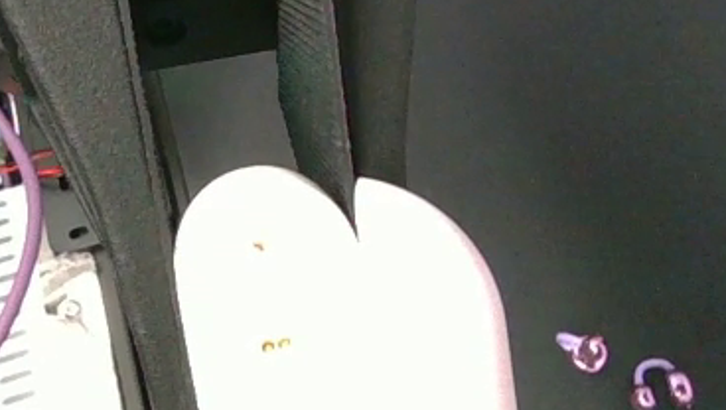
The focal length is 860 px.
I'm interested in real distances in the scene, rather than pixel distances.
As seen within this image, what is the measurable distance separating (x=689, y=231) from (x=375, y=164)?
393 mm

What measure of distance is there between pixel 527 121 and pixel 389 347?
0.393 m

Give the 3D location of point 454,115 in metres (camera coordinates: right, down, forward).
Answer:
(0.051, -0.052, 0.493)

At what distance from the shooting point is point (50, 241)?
461 mm

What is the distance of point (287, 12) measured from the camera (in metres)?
0.120

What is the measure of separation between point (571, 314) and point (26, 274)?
0.286 meters

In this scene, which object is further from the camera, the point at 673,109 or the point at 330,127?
the point at 673,109

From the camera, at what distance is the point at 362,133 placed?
111 mm

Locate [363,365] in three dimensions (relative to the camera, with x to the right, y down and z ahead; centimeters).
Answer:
(0.0, 2.1, 11.7)

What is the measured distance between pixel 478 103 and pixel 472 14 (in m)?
0.060

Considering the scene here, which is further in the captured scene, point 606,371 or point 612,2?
point 612,2

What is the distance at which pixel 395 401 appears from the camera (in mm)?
113

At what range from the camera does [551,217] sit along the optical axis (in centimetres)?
47.0

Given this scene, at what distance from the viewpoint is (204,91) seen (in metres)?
0.500

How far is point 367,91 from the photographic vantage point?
0.110 m

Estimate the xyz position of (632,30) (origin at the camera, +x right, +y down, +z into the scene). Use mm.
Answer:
(157, -103, 511)

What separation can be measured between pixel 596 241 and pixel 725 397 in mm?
93

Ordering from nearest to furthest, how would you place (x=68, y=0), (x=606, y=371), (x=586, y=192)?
(x=68, y=0), (x=606, y=371), (x=586, y=192)

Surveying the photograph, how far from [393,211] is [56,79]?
1.78 inches

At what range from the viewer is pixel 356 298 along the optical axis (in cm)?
11.6

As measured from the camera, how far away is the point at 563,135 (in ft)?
1.600

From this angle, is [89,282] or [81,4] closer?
[81,4]

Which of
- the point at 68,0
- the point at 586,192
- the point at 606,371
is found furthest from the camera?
the point at 586,192
